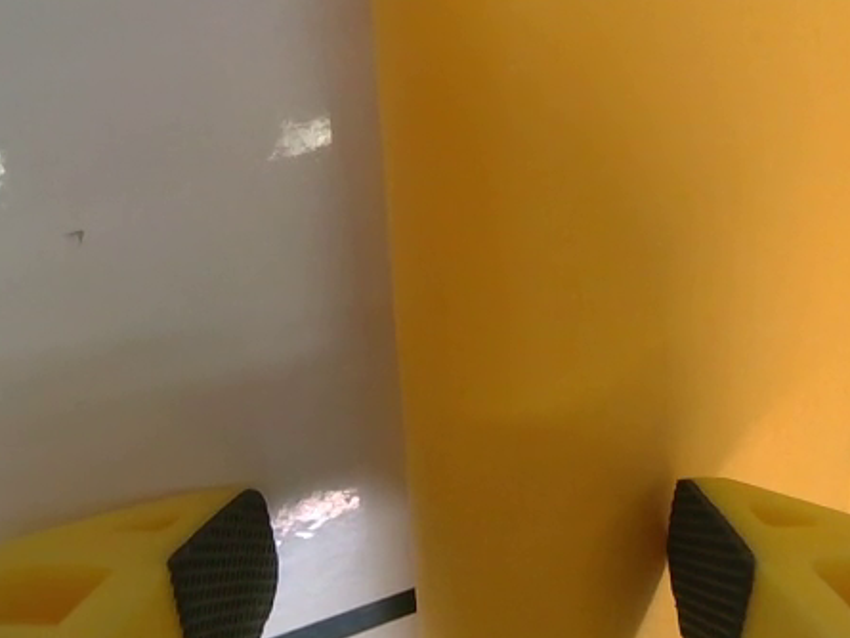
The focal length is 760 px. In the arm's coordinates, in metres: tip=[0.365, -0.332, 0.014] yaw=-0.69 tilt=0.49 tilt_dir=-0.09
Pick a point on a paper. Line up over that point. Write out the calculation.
Paper: at (629, 195)
Where the gripper would land: (464, 510)
Offset right in the picture ~ 0.017 m
Offset up in the picture ~ 0.039 m
Picture right, in the arm's axes = (cos(yaw), sin(yaw)) = (cos(-0.69), sin(-0.69)) = (0.771, -0.637)
Picture up, in the arm's axes = (-sin(yaw), cos(yaw)) = (0.637, 0.771)
Move = offset right * picture right + offset up * picture up = 0.017 * (0.771, -0.637) + 0.039 * (0.637, 0.771) = (0.038, 0.019) m
Goal = tip + move = (0.365, -0.332) + (0.038, 0.019) = (0.403, -0.313) m
Length of the move = sqrt(0.038**2 + 0.019**2) = 0.042 m
Lined up already (within 0.02 m)? 0.042 >= 0.02, so no
